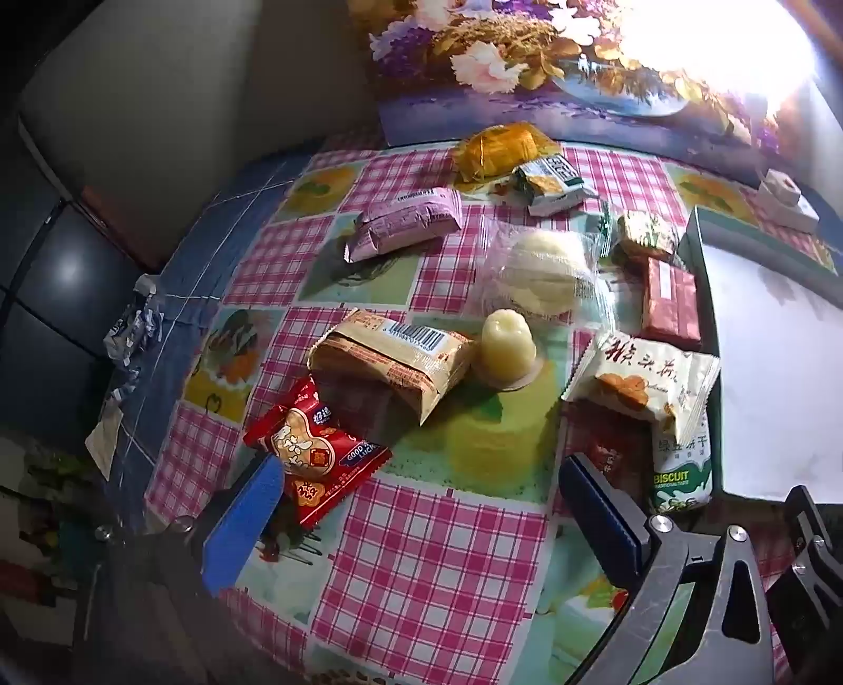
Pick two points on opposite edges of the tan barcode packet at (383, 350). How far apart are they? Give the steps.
True size ~ 8.5 cm
Edges: (335, 326), (453, 386)
Size in pixels = sqrt((453 - 335)**2 + (386 - 326)**2) = 132 px
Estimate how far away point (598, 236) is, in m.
0.208
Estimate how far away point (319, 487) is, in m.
0.186
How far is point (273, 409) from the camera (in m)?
0.205
